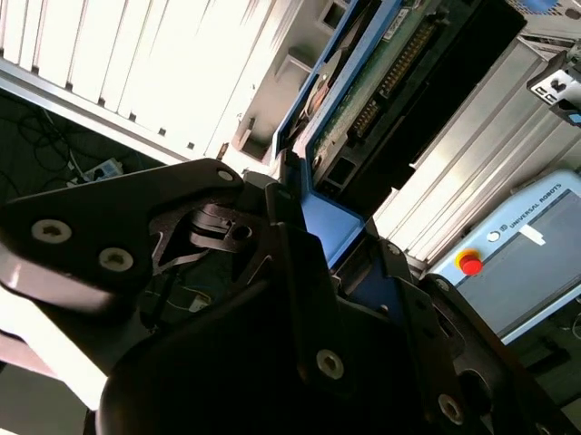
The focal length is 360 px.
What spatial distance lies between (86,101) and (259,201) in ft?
1.385

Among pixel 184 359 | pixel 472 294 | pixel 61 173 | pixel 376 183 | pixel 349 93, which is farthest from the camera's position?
pixel 61 173

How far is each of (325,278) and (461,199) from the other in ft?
1.589

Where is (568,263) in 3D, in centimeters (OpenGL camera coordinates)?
(41.8, -7.1, -53.1)

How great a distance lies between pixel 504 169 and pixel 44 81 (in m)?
0.596

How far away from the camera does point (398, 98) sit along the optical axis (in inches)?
4.70

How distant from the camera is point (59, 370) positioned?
0.069 metres

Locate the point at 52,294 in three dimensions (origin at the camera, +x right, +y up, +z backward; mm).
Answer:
(-43, -14, -65)

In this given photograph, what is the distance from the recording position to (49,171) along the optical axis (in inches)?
53.88

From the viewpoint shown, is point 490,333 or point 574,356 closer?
point 490,333

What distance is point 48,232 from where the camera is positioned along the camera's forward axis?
68 mm

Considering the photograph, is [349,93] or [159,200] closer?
[159,200]

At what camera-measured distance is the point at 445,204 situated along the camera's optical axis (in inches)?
20.20

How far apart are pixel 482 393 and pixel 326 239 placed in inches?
2.66

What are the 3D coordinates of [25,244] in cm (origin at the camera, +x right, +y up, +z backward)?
(-4.7, -0.5, -6.3)

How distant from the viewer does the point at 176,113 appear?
448mm

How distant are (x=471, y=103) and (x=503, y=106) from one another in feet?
0.133

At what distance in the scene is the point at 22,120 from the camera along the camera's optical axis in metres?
1.272

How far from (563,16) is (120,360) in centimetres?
35.6

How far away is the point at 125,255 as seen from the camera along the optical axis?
0.233 feet

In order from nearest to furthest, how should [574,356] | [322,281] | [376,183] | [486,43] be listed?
1. [322,281]
2. [486,43]
3. [376,183]
4. [574,356]

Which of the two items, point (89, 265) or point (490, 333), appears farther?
point (490, 333)

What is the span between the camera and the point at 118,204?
8.1 centimetres
